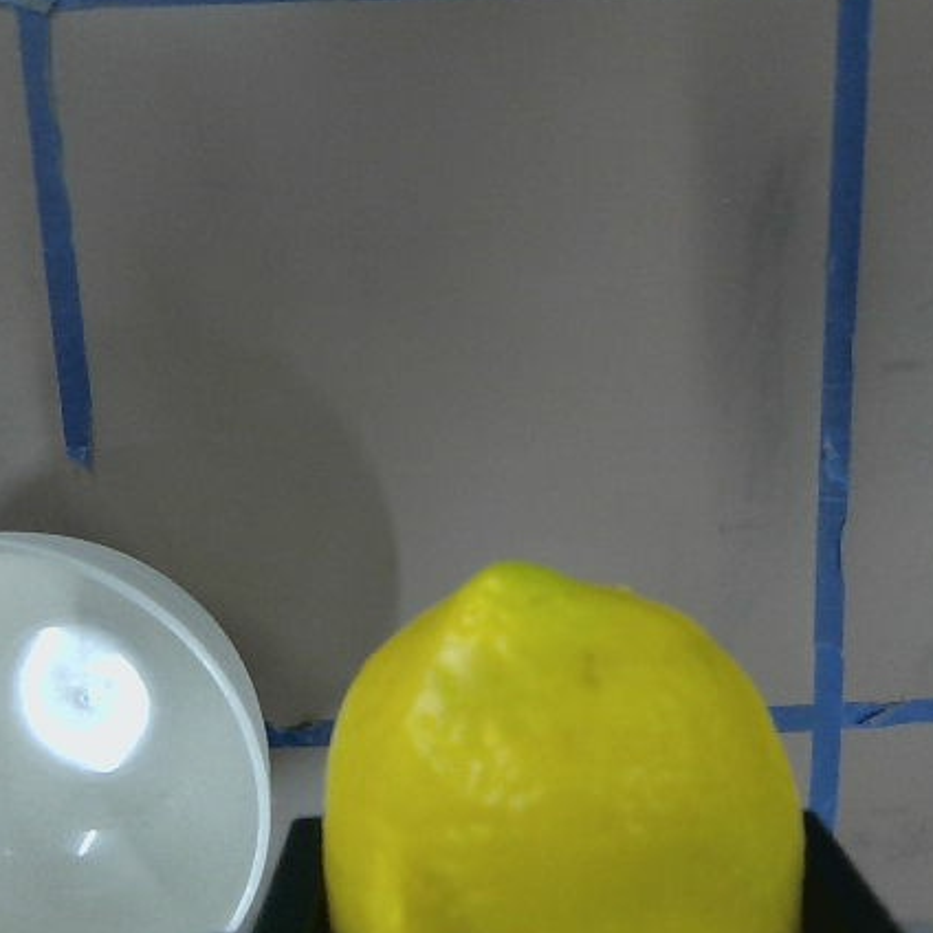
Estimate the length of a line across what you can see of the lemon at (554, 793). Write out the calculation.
Actual size ≈ 6.6 cm
Edge pixels: (328, 793), (795, 793)
Size in the image = 795 - 328 = 467 px
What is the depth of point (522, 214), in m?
0.31
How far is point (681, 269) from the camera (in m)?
0.32
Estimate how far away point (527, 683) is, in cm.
13.9
